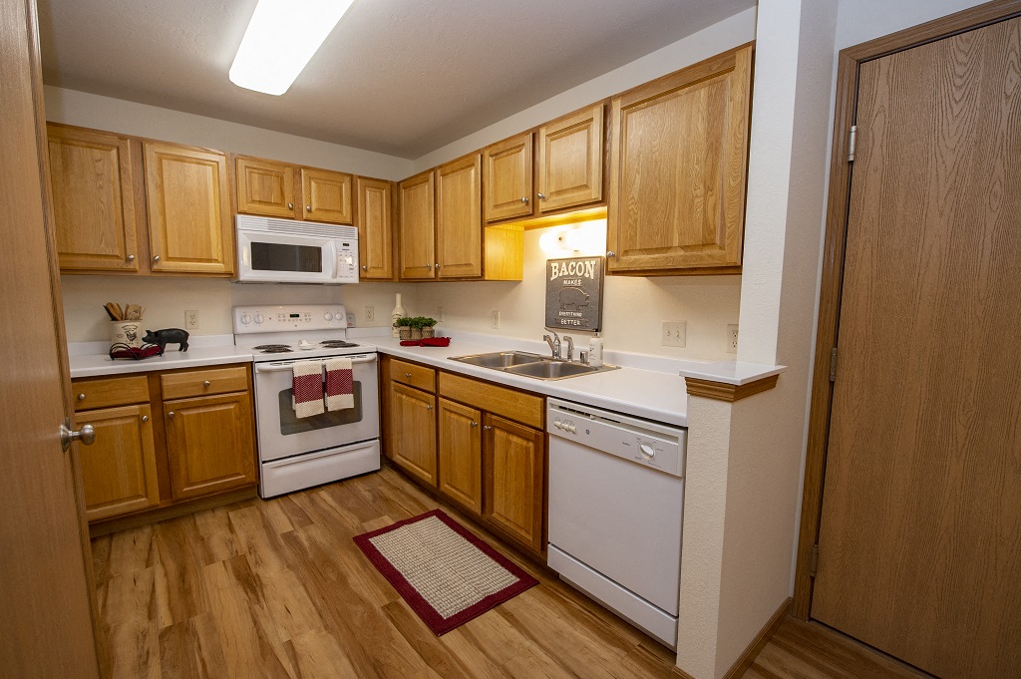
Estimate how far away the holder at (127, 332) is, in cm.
268.4
